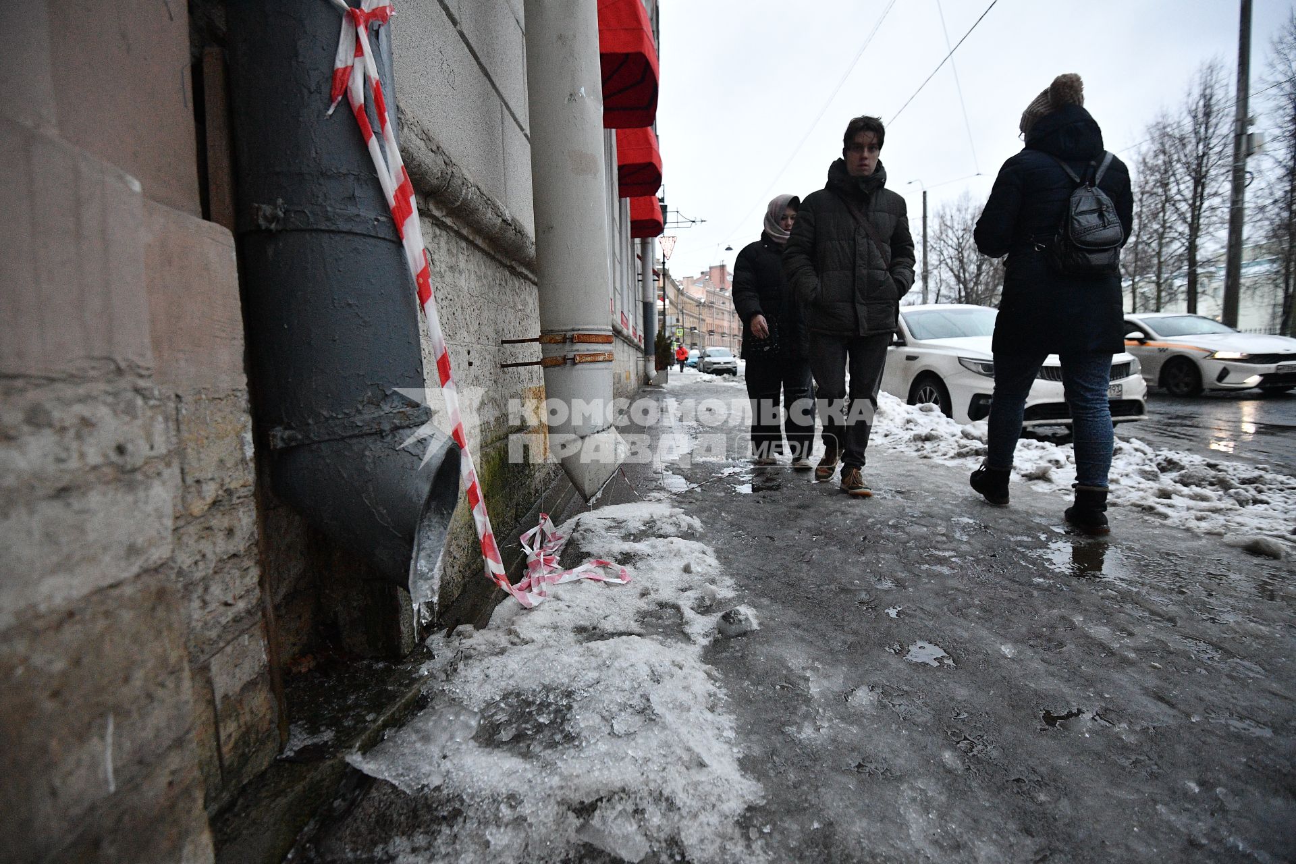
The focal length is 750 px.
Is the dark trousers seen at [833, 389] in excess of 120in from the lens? Yes
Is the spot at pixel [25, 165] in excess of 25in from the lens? Yes
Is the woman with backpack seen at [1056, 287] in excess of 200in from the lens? No
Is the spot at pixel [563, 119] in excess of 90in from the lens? Yes
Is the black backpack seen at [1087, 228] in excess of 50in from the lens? Yes
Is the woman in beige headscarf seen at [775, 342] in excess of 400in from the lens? No
